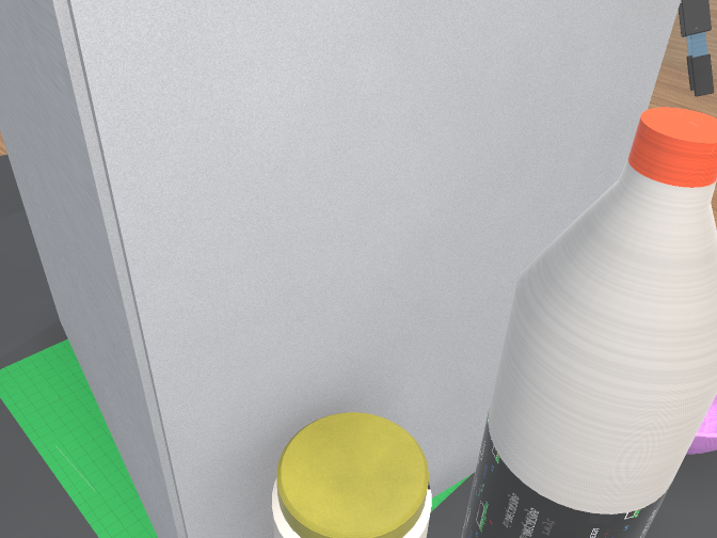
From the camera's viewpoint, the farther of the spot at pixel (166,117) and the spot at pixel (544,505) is the spot at pixel (544,505).
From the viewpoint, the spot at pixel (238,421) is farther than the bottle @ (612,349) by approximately 7.0 centimeters.
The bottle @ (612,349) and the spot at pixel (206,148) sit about 15.6 centimeters from each other.
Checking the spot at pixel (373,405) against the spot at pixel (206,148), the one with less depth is the spot at pixel (206,148).
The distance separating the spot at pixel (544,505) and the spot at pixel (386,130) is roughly 17.3 centimeters.
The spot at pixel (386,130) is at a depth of 25.4 centimeters.
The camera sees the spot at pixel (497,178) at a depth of 30.9 centimeters.
